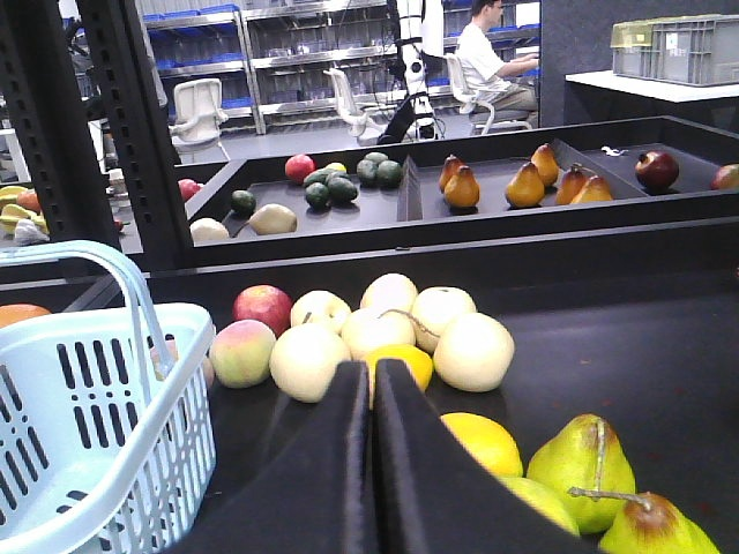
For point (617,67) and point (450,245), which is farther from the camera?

Point (617,67).

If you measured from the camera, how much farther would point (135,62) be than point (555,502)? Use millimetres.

Roughly 418 millimetres.

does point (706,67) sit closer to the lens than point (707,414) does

Nope.

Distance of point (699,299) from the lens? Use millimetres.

Roughly 743 millimetres.

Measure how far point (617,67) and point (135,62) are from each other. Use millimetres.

Roughly 2383 millimetres.

